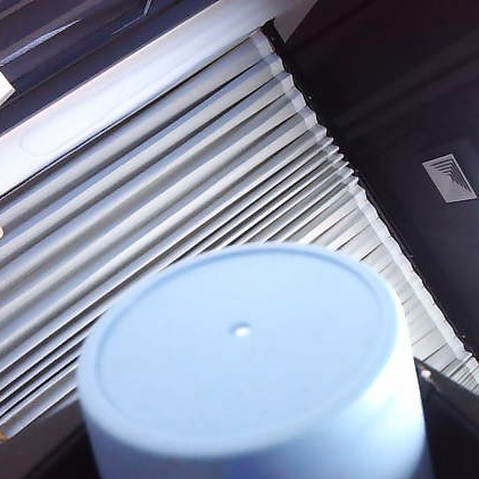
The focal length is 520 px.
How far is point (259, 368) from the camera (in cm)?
8.9
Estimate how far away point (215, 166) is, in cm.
230.7
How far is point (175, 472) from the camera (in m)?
0.08
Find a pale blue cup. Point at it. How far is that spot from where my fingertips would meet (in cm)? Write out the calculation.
Where the fingertips would meet: pixel (275, 378), depth ≈ 13.3 cm
Pale blue cup: pixel (245, 365), depth ≈ 8.9 cm
Forward = object depth - fingertip depth = 8.9 - 13.3 = -4.4 cm
Right of the fingertips ≈ -0.5 cm
Down from the fingertips ≈ -1.1 cm
Distance = sqrt(forward^2 + right^2 + down^2) = sqrt((-4.4)^2 + (-0.5)^2 + (-1.1)^2) = 4.6 cm
